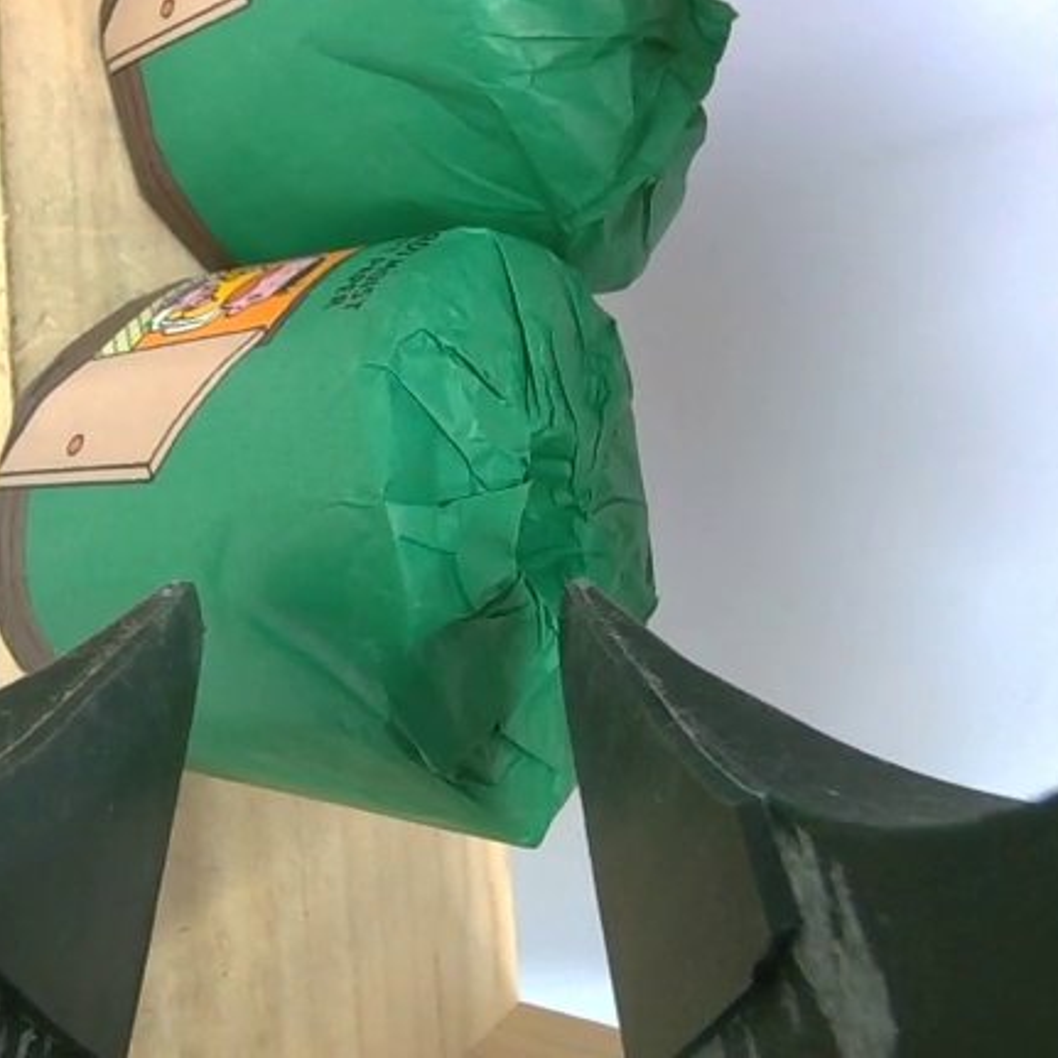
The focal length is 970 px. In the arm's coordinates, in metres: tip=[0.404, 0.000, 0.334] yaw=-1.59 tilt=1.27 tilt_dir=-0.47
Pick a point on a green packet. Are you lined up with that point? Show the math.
Green packet: at (371, 445)
Going straight down, the gripper lands at: (365, 601)
Gap right in the image: about -0.003 m
Gap up in the image: about 0.024 m
Image right, in the arm's axes = (cos(yaw), sin(yaw)) = (cos(-1.59), sin(-1.59)) = (-0.019, -1.000)
Image up, in the arm's axes = (-sin(yaw), cos(yaw)) = (1.000, -0.019)
Move = gap right * image right + gap up * image up = -0.003 * (-0.019, -1.000) + 0.024 * (1.000, -0.019) = (0.024, 0.003) m
Goal = tip + move = (0.404, 0.000) + (0.024, 0.003) = (0.428, 0.003) m
Distance to move = sqrt(0.024^2 + 0.003^2) = 0.024 m
Lined up (within 0.02 m)? 0.024 >= 0.02, so no
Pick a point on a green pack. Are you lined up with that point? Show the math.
Green pack: at (354, 62)
Going straight down, the gripper lands at: (365, 601)
Gap right in the image: about 0.023 m
Gap up in the image: about 0.111 m
Image right, in the arm's axes = (cos(yaw), sin(yaw)) = (cos(-1.59), sin(-1.59)) = (-0.019, -1.000)
Image up, in the arm's axes = (-sin(yaw), cos(yaw)) = (1.000, -0.019)
Move = gap right * image right + gap up * image up = 0.023 * (-0.019, -1.000) + 0.111 * (1.000, -0.019) = (0.111, -0.025) m
Goal = tip + move = (0.404, 0.000) + (0.111, -0.025) = (0.515, -0.025) m
Distance to move = sqrt(0.111^2 + (-0.025)^2) = 0.114 m
Lined up (within 0.02 m)? 0.114 >= 0.02, so no
